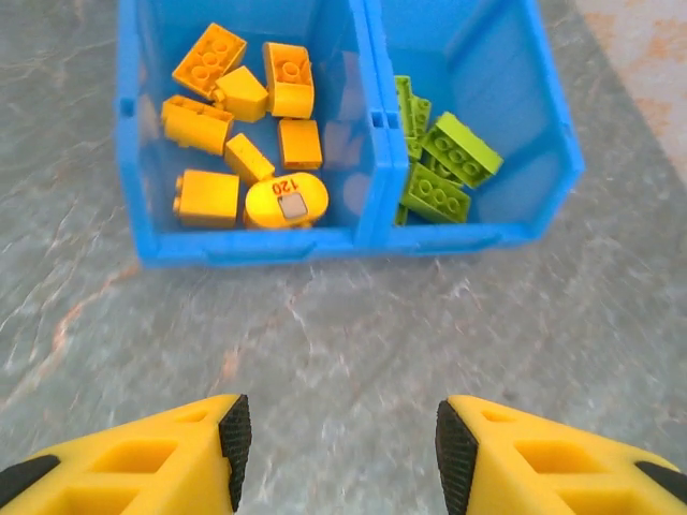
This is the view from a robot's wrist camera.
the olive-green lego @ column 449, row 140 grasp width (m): 0.036
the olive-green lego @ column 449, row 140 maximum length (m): 0.063
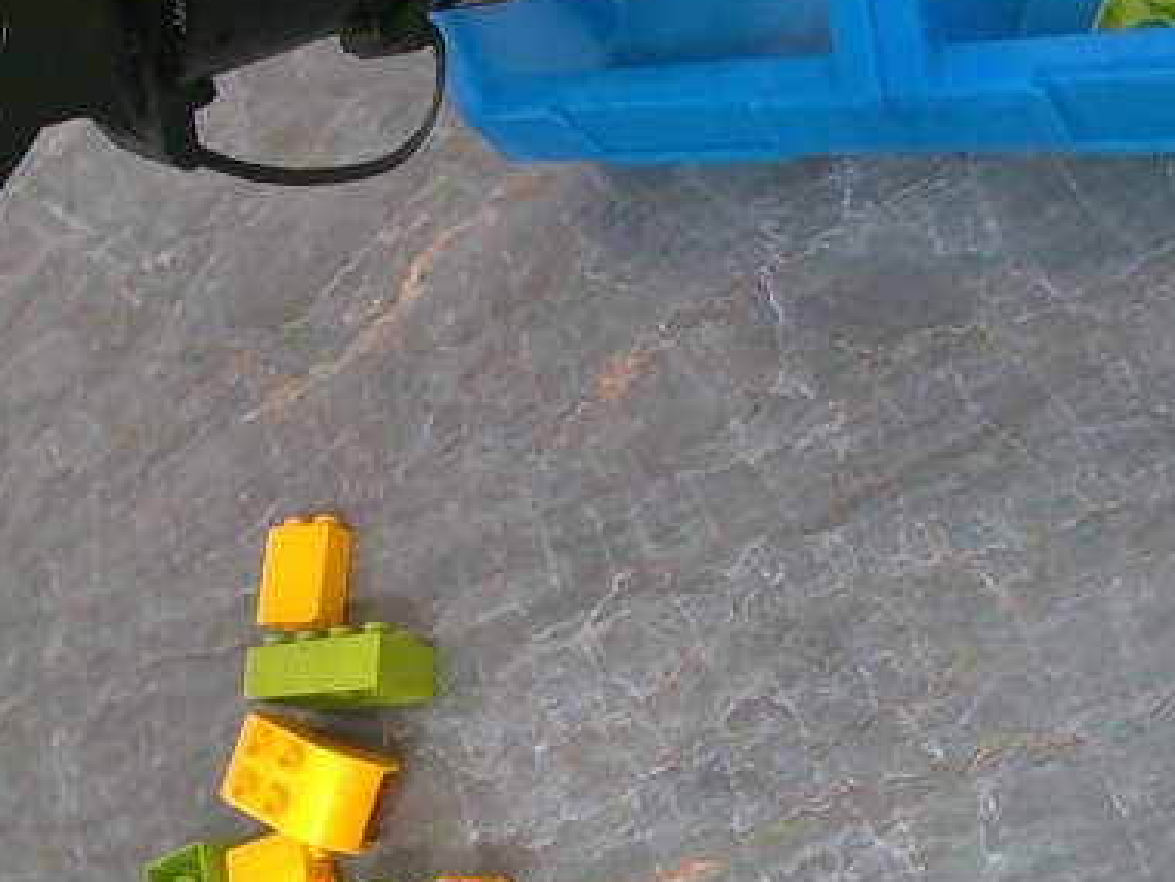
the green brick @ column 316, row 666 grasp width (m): 0.027
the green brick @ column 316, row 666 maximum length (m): 0.071
